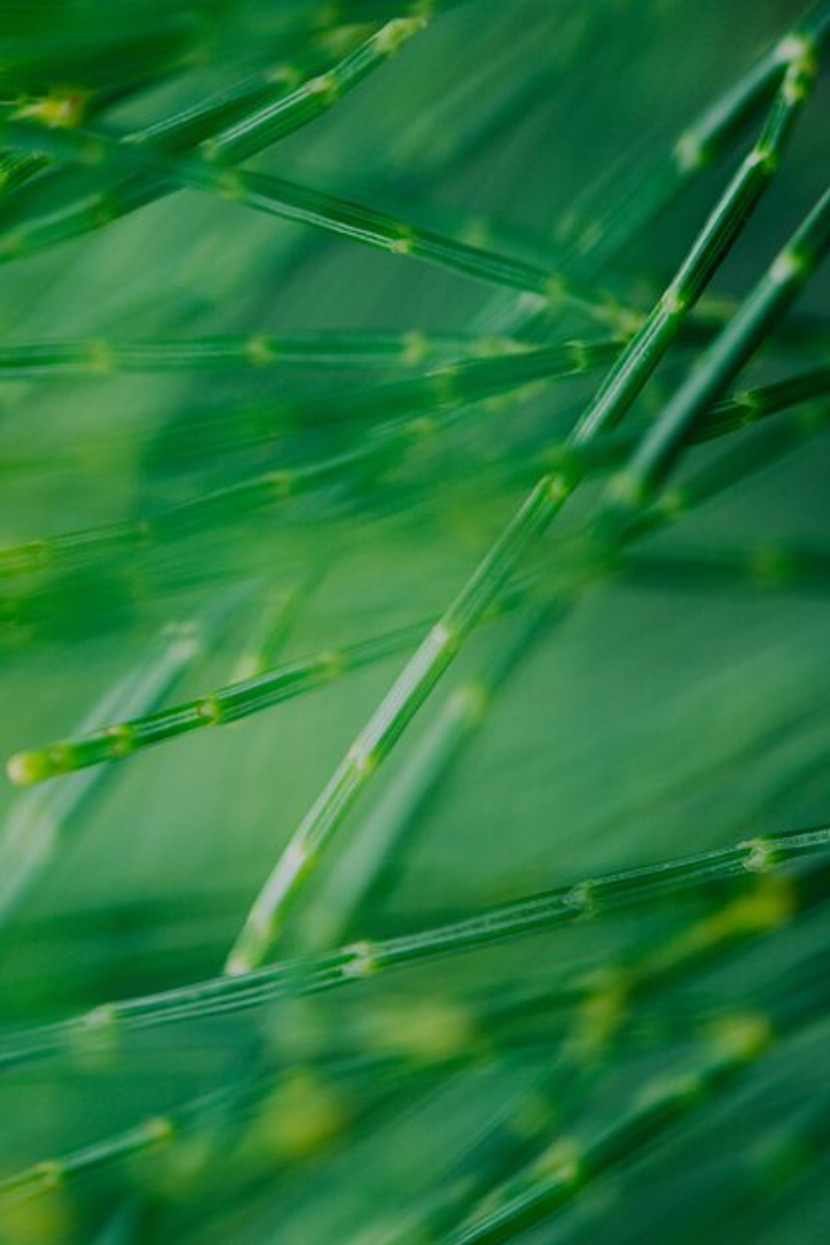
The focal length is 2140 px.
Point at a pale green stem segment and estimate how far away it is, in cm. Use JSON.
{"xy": [522, 526], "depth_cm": 12.7}
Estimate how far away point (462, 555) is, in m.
0.151
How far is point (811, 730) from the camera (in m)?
0.164
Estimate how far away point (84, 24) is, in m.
0.122
